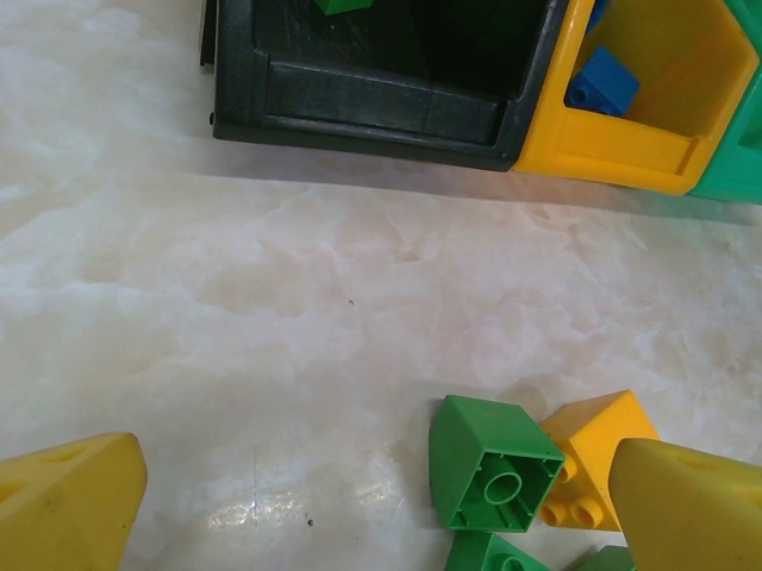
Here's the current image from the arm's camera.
Is the green brick seen at (x=491, y=465) located at a straight-line distance greater than 2 in from the gripper's fingertips?
yes
Straight-line check: does the yellow-orange brick seen at (x=595, y=457) lie more than 2 in from the fingertips?
yes
